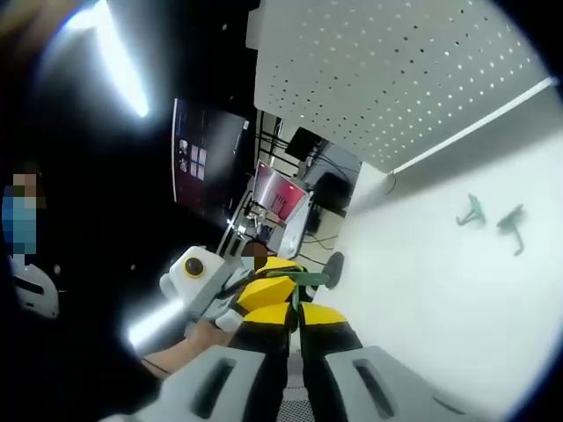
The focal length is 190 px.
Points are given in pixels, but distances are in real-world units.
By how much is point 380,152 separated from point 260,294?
37.2 cm

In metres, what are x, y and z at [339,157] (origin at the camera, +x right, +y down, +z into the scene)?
(0.600, -0.742, 2.234)

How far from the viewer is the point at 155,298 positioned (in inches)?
124.06

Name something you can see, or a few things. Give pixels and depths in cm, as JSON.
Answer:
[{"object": "mounting plate", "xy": [396, 79], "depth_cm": 18.5}, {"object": "green hook", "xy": [304, 279], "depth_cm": 12.5}, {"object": "table", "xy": [422, 290], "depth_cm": 19.4}]

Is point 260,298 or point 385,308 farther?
point 385,308

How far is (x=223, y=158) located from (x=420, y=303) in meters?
0.724

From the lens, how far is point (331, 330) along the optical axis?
7.2 cm

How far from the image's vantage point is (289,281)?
0.383 feet

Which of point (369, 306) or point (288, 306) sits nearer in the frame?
point (288, 306)

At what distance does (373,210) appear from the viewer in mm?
439

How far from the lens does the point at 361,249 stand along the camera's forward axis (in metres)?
0.413

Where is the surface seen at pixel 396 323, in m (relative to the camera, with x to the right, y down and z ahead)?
(0.151, 0.157, 0.207)

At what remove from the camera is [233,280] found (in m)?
0.206

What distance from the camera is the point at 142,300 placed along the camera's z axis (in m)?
2.870

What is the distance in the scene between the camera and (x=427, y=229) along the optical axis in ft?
0.769

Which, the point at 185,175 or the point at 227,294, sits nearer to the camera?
the point at 227,294

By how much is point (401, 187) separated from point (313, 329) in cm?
37.6

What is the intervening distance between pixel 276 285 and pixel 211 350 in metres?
0.071
